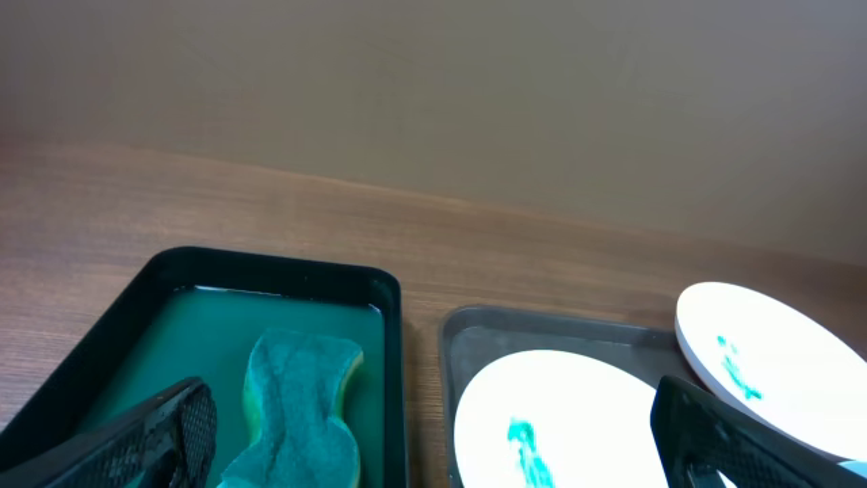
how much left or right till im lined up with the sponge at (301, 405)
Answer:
left 7.5cm
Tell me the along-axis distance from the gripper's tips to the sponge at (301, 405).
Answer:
11.2cm
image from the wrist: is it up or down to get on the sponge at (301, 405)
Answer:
down
